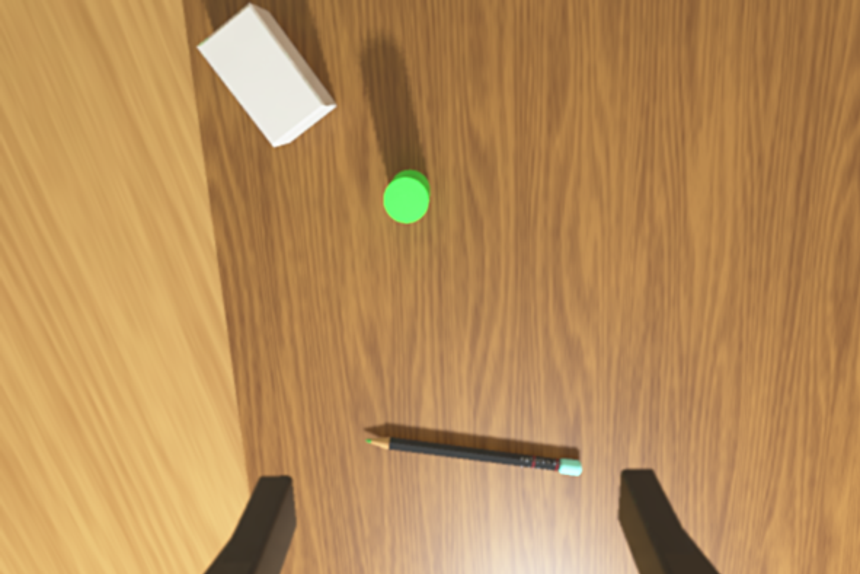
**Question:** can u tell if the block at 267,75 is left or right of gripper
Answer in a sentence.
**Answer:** With respect to the fingers, the block at 267,75 is located on the left.

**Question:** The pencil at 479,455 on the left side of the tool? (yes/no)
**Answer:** no

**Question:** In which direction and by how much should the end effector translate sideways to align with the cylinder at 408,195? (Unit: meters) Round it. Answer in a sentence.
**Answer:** The arm's lateral step to align the jaws with the cylinder at 408,195 is 0.02 m left.

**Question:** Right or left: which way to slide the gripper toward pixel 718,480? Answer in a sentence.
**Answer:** To line up with pixel 718,480, the gripper must shift right.

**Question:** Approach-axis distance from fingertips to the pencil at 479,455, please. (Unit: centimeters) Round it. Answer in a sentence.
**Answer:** Looking down the gripper's axis, the fingertips are behind the pencil at 479,455 by 23 cm.

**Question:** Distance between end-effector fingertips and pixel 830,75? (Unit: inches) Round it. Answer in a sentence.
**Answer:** The gap between the jaw tips and pixel 830,75 is about 12 in.

